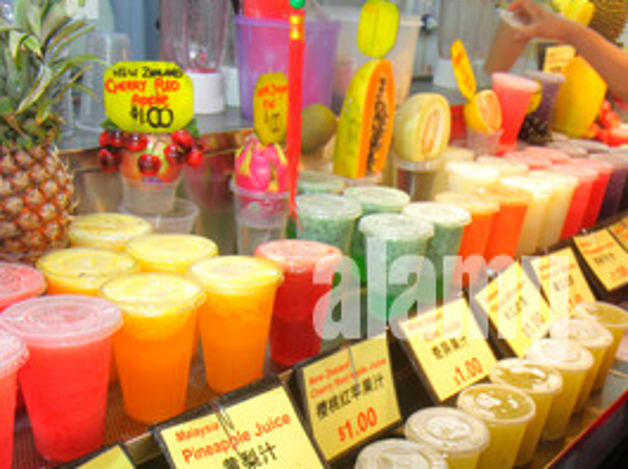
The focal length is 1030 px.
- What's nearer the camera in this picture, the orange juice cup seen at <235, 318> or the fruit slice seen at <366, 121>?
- The orange juice cup.
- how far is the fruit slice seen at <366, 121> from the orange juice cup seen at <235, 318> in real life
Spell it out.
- Forty-three centimetres.
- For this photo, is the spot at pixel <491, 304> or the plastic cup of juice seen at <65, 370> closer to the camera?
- The plastic cup of juice seen at <65, 370>.
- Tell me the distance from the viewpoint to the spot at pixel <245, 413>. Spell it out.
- Ninety-six centimetres.
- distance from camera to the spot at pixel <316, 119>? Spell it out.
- One hundred thirty-four centimetres.
